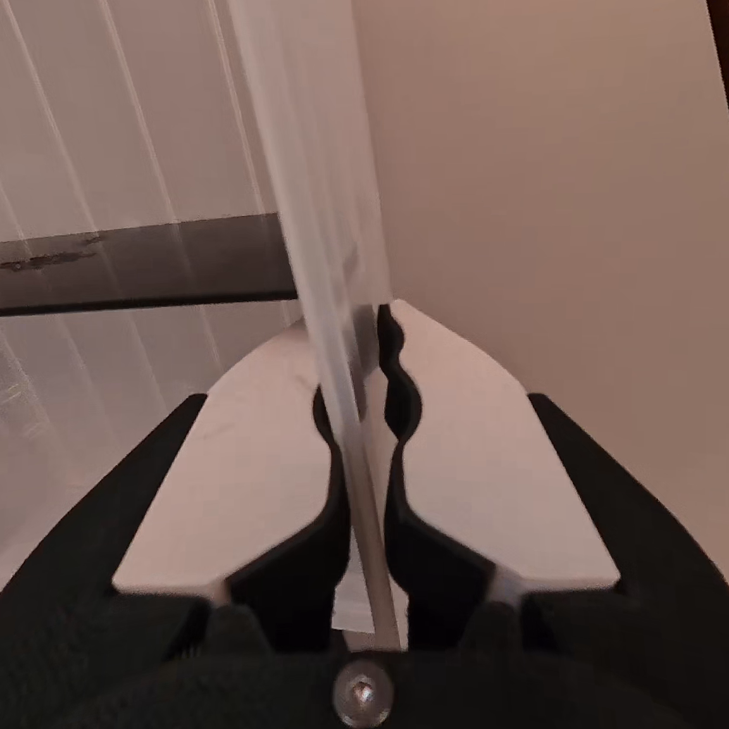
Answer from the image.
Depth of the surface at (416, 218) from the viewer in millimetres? 288 mm
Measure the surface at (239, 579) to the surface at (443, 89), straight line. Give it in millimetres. 266 mm
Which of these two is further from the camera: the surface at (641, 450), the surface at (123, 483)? the surface at (641, 450)
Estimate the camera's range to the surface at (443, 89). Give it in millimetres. 260 mm
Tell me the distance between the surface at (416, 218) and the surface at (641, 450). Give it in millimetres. 195 mm
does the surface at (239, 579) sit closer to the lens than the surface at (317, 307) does yes
